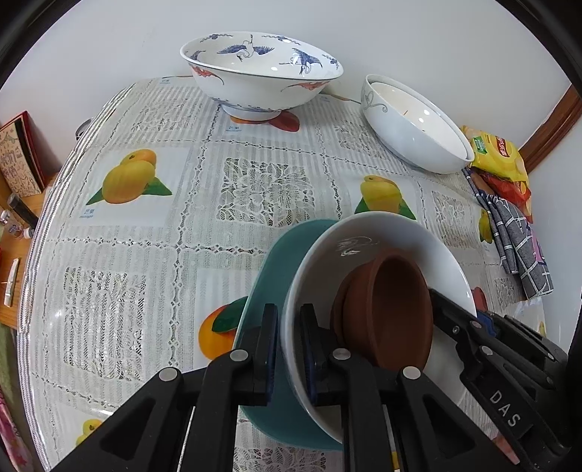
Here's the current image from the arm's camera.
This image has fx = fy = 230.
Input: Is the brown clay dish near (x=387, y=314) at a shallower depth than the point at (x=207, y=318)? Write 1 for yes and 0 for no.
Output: 1
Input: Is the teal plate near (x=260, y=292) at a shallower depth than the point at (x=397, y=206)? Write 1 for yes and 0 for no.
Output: 1
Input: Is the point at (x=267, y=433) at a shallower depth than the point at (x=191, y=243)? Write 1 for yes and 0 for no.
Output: 1
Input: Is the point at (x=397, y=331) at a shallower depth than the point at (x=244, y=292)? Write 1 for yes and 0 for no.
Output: 1
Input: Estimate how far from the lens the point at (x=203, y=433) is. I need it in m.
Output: 0.039
